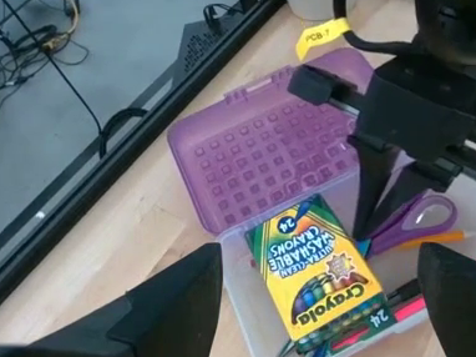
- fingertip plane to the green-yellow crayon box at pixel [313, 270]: 164 mm
